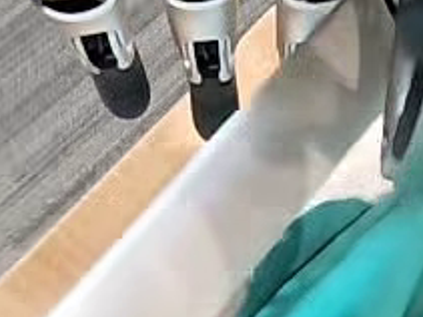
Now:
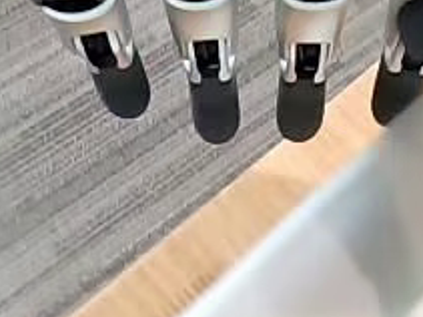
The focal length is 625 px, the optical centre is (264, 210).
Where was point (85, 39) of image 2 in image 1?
on the gripper
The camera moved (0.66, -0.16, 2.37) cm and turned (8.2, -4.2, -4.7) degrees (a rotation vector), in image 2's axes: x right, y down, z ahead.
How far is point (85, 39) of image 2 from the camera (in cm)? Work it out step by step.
In image 1: it moves with the camera, so can't triangulate
Depth by eye ≈ 15.2 cm
